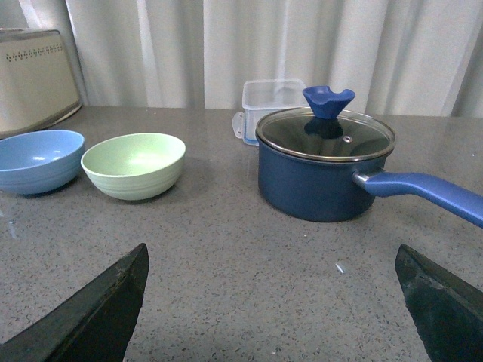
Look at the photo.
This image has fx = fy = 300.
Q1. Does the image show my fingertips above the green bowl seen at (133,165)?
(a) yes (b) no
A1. b

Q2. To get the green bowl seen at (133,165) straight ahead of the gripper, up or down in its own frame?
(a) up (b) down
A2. b

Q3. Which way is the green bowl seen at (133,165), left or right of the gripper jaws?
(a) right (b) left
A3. b

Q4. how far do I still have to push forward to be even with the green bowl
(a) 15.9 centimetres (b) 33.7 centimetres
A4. b

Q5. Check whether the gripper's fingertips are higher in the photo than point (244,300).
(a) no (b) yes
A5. b

